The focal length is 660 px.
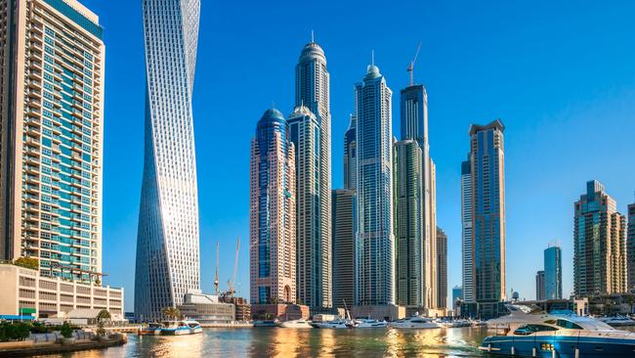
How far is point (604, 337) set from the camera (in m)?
66.8

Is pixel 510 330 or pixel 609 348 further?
pixel 510 330

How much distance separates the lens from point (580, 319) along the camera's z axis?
70812 millimetres

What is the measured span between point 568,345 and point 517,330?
27.4 ft

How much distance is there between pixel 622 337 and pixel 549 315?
31.8 feet

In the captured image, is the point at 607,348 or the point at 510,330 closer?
the point at 607,348

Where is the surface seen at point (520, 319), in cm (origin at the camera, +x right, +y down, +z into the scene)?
(2391, 1654, 7781)

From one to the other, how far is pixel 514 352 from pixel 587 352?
1055cm

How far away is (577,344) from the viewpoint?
6794 centimetres

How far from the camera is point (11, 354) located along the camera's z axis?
7819 centimetres

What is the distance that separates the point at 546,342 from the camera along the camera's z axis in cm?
7112

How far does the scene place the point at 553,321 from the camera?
237 ft

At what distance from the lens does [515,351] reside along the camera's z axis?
7594 centimetres

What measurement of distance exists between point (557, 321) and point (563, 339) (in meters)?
2.56

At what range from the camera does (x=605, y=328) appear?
70875mm

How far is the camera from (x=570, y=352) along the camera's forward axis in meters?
68.8

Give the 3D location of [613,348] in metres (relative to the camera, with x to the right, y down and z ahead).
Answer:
(29.50, 16.86, 65.62)

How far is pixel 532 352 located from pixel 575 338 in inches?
234

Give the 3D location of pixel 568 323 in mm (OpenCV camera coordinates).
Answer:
(26664, 15333, 70188)

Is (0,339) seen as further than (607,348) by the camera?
Yes

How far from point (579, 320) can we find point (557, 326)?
2428 millimetres
